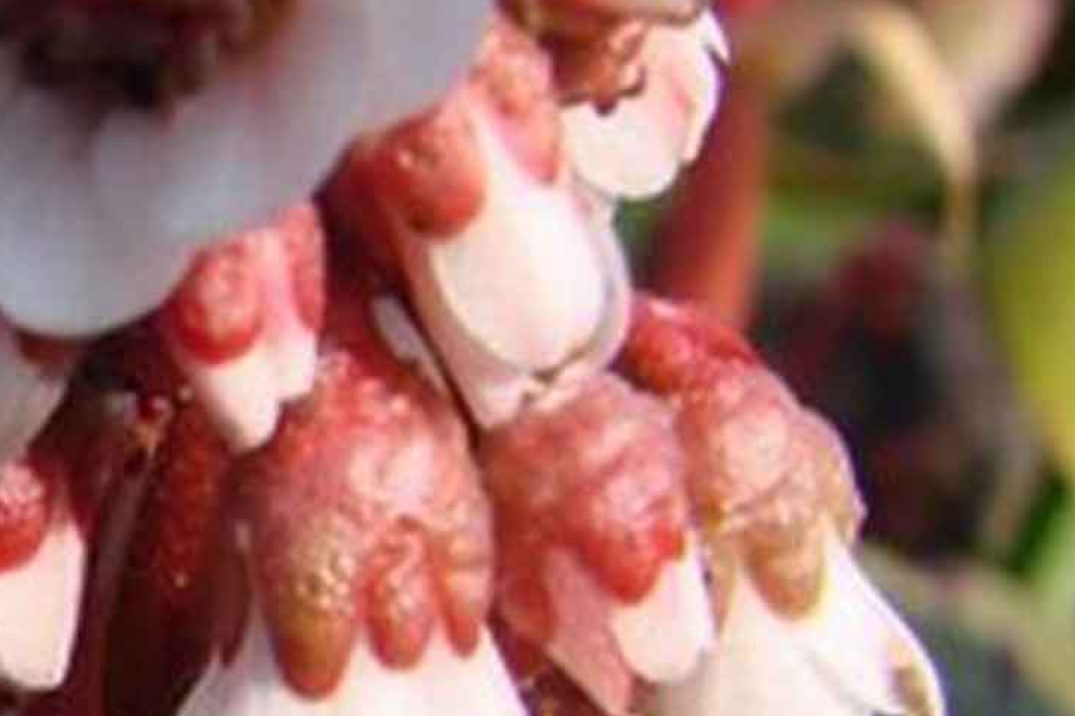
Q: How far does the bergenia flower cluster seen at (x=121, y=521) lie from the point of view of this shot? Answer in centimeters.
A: 17.6 cm
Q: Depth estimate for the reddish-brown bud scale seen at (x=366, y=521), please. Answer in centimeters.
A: 16.5 cm
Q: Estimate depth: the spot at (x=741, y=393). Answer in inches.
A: 6.9 in
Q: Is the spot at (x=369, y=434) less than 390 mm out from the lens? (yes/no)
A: yes
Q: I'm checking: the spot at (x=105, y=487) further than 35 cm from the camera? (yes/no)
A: no
